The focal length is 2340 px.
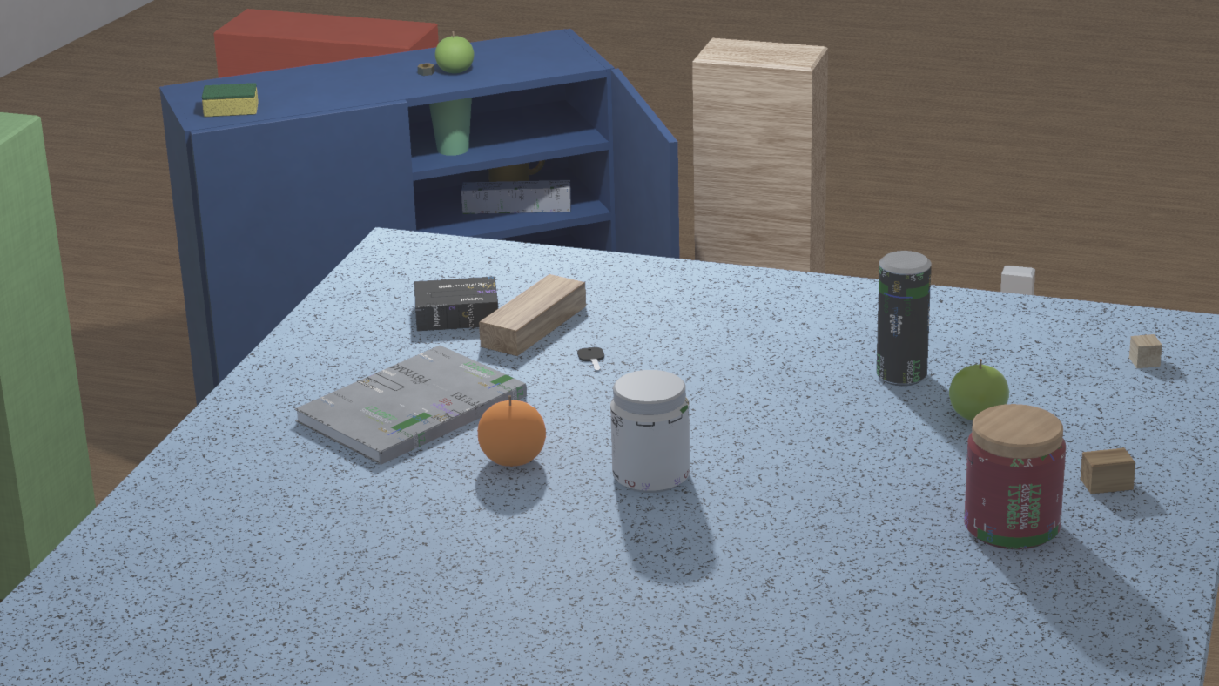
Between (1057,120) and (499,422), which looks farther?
(1057,120)

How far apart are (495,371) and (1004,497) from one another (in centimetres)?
60.0

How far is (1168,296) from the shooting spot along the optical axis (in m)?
4.720

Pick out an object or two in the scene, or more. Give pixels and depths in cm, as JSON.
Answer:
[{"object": "jar", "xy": [1014, 476], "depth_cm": 210.2}, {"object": "block", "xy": [1145, 351], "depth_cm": 245.3}]

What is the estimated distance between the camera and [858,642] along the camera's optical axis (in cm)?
201.3

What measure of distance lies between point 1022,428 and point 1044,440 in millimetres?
27

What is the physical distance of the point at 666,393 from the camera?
222.1 centimetres

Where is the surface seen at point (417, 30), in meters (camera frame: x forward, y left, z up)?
(5.068, 0.415, 0.675)

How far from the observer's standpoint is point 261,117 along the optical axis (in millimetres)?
3842

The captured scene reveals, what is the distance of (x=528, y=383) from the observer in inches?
97.14

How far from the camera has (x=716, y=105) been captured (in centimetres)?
377.8

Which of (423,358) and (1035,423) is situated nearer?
(1035,423)

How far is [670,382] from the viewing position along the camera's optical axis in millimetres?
2241

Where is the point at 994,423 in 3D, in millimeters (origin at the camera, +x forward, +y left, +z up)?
(2130, -350, -73)

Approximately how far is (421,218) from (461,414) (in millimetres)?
1778

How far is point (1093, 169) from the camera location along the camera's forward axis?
17.502ft

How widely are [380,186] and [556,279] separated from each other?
1.365 meters

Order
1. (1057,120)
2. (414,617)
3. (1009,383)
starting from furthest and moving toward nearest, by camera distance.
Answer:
(1057,120)
(1009,383)
(414,617)
